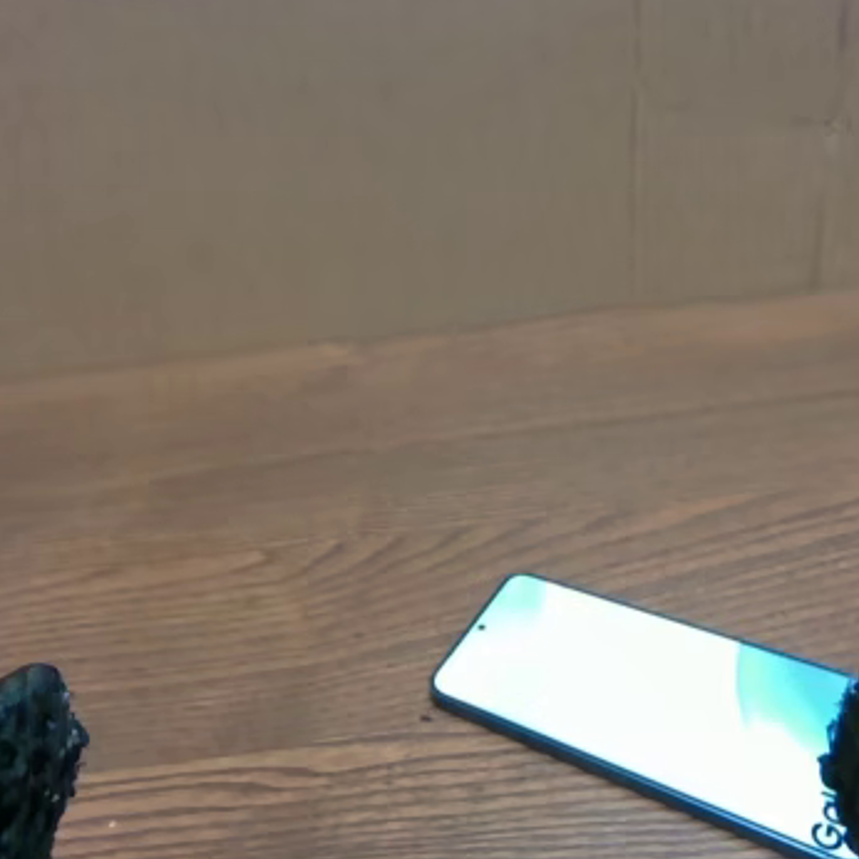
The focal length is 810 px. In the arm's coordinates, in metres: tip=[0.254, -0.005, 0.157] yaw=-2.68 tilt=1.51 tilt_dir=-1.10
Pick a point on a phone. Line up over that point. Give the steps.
Phone: pixel (683, 711)
Where the gripper would land: below the image
Offset right in the image ~ 0.065 m
Offset up in the image ~ 0.134 m
Image right, in the arm's axes = (cos(yaw), sin(yaw)) = (cos(-2.68), sin(-2.68)) = (-0.895, -0.445)
Image up, in the arm's axes = (-sin(yaw), cos(yaw)) = (0.445, -0.895)
Move = offset right * image right + offset up * image up = 0.065 * (-0.895, -0.445) + 0.134 * (0.445, -0.895) = (0.001, -0.149) m
Goal = tip + move = (0.254, -0.005) + (0.001, -0.149) = (0.255, -0.154) m
Distance to move = sqrt(0.001**2 + (-0.149)**2) = 0.149 m
Lined up before the move (within 0.02 m)? 0.149 >= 0.02, so no
